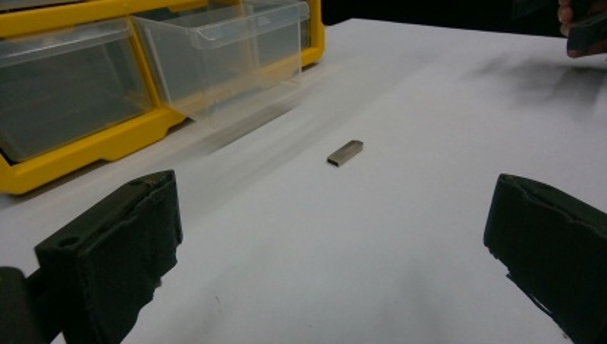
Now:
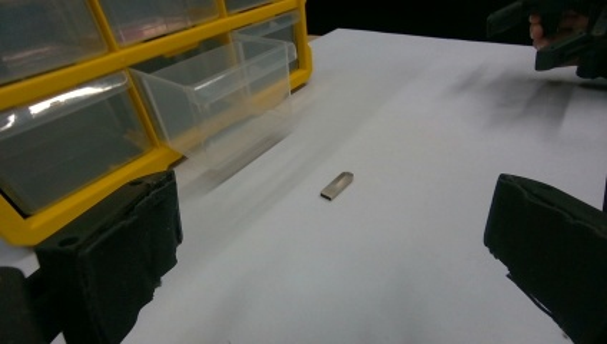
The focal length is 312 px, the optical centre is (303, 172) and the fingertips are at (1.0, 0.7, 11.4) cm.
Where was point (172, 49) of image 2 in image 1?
[179, 3]
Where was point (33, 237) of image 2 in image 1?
[19, 185]
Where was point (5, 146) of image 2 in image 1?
out of view
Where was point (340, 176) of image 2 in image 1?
[349, 143]
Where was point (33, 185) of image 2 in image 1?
[24, 135]
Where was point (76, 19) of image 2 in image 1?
out of view
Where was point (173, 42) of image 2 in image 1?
out of view
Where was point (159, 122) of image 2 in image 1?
[161, 79]
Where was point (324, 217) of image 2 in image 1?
[329, 183]
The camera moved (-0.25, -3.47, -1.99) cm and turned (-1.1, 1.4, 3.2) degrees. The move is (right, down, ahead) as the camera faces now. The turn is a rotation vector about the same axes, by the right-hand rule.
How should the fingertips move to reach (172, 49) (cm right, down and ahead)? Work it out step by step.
In image 1: (179, 3)
Lens distortion: small
Corrected for the turn = (179, 3) rotated by (1.1, -1.4, -3.2) degrees = (159, 1)
Shift in y = 1 - 49 = -48 px
Pixels from centre = 1 - 172 = -171 px
Depth = (focal length * move down - pixels from centre * move ahead) / shift = (312 * (-3.47) - (-171) * (-1.99)) / (-48) = (-1082.64 - 340.29) / (-48) = -1422.93 / (-48) = 29.6 cm
Right of the camera: about -12.6 cm
Down from the camera: about -11.8 cm
Offset = (right, down, depth) - fingertips = (-12.6, -11.8, 29.6) - (1.0, 0.7, 11.4) = (-13.6, -12.5, 18.2) cm
If I closed now, would that point be between the fingertips? no
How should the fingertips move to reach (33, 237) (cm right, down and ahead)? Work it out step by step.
In image 1: (19, 185)
Lens distortion: small
Corrected for the turn = (19, 185) rotated by (1.1, -1.4, -3.2) degrees = (6, 196)
Shift in y = 196 - 237 = -41 px
Pixels from centre = 196 - 172 = 24 px
Depth = (focal length * move down - pixels from centre * move ahead) / shift = (312 * (-3.47) - 24 * (-1.99)) / (-41) = (-1082.64 - (-47.76)) / (-41) = -1034.88 / (-41) = 25.2 cm
Right of the camera: about -22.1 cm
Down from the camera: about 5.3 cm
Offset = (right, down, depth) - fingertips = (-22.1, 5.3, 25.2) - (1.0, 0.7, 11.4) = (-23.1, 4.6, 13.8) cm
If I closed now, would that point be between the fingertips? no
